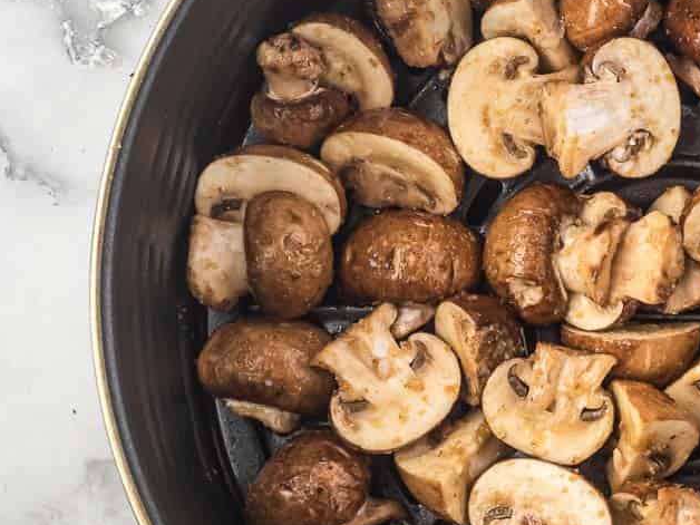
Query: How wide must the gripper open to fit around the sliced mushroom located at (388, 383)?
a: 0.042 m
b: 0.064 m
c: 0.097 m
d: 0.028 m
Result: d
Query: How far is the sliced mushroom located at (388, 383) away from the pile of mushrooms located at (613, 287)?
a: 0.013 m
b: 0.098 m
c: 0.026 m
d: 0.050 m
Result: d
